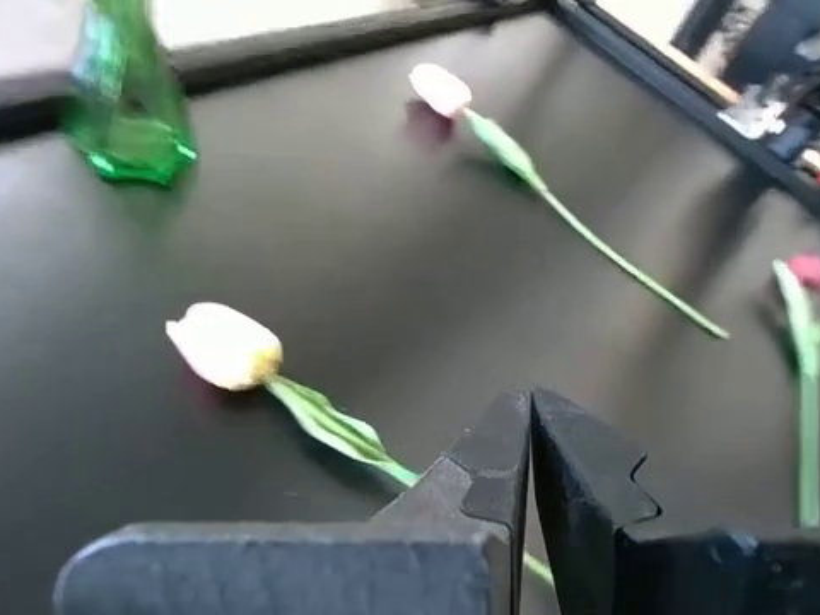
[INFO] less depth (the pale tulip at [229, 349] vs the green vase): The pale tulip.
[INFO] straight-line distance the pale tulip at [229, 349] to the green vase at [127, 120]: 15.9 cm.
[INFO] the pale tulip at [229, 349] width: 3.7 cm.
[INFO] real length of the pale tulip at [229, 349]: 5.4 cm.
